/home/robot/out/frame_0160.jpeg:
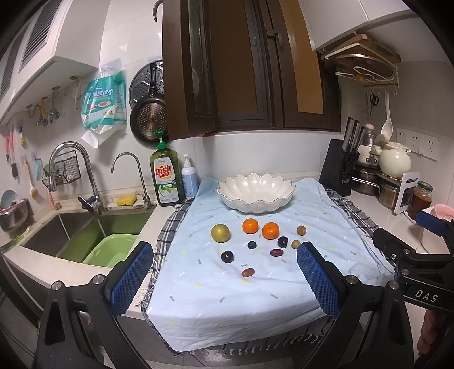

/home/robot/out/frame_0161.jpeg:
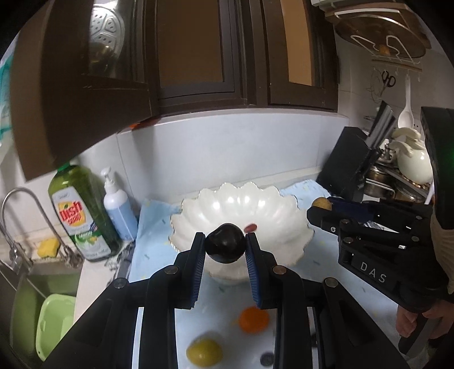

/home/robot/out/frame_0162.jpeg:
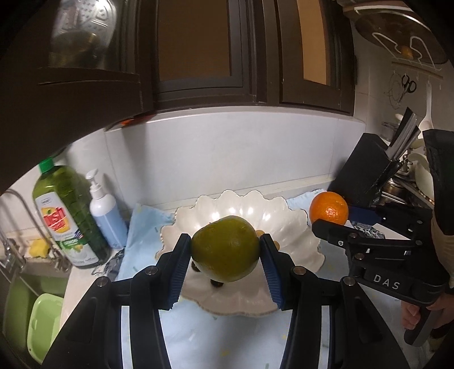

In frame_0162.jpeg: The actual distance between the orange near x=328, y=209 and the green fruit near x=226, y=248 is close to 0.110 metres.
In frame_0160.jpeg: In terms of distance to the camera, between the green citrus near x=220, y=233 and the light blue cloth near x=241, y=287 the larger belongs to the green citrus.
